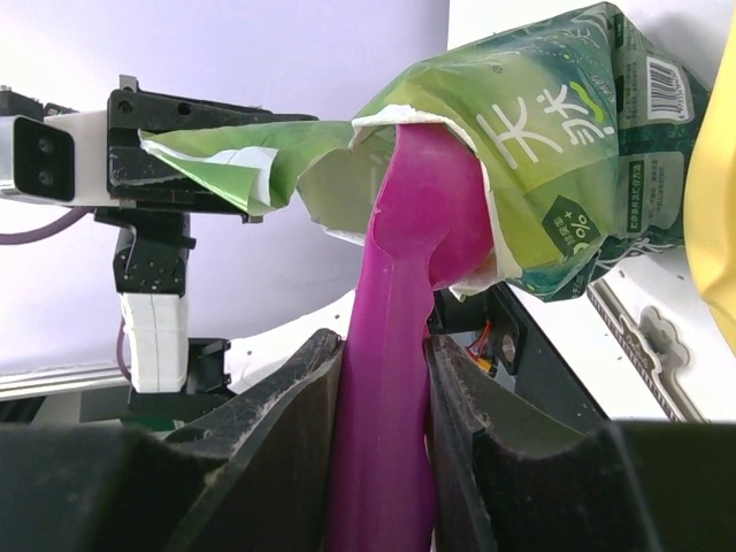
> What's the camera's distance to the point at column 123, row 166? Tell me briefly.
Maybe 29.2 cm.
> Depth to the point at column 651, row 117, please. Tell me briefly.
That's 23.7 cm.
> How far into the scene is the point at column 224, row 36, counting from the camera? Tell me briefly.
Somewhere near 67.6 cm.
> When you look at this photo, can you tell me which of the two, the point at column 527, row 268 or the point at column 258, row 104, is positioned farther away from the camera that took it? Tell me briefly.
The more distant is the point at column 258, row 104.
